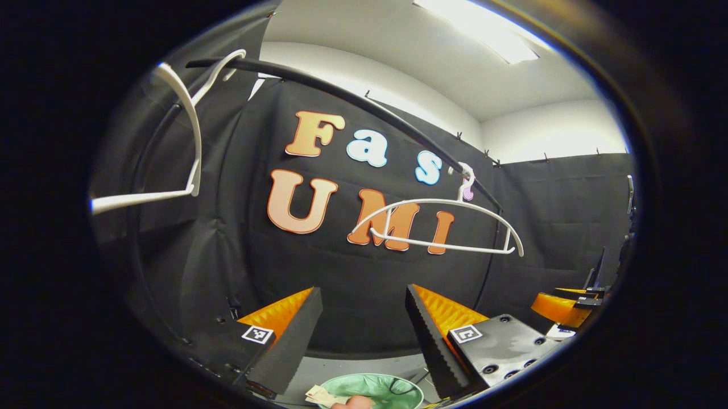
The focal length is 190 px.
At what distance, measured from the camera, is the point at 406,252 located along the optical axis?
86.9 centimetres

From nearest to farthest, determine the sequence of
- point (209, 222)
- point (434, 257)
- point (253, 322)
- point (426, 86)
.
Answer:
point (253, 322)
point (209, 222)
point (434, 257)
point (426, 86)

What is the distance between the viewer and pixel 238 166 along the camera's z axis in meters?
0.75

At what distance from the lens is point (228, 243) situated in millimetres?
706

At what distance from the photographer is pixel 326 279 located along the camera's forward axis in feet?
2.58

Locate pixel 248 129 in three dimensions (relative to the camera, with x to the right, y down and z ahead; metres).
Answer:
(-0.623, -0.476, 0.763)

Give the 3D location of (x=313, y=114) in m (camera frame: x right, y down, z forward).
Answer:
(-0.271, -0.573, 0.850)

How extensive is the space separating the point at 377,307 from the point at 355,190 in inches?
27.42

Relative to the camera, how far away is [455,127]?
1541 millimetres

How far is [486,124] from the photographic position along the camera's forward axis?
1756 millimetres

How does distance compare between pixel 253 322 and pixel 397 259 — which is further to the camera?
pixel 397 259

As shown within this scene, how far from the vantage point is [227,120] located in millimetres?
645

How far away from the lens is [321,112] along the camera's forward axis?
2.846 feet

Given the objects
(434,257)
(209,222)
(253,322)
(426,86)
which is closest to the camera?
(253,322)

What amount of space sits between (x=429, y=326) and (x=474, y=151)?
137.2 centimetres

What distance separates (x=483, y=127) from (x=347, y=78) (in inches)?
73.14

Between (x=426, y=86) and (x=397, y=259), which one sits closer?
(x=397, y=259)

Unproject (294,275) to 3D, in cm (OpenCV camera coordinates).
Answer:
(-32.6, 36.8, 76.1)

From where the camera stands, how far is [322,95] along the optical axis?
0.87 m

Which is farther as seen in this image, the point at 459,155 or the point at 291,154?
the point at 459,155

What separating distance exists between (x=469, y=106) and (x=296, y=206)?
231.0 cm

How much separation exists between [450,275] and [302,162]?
1056 mm

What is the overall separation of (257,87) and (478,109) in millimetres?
2355
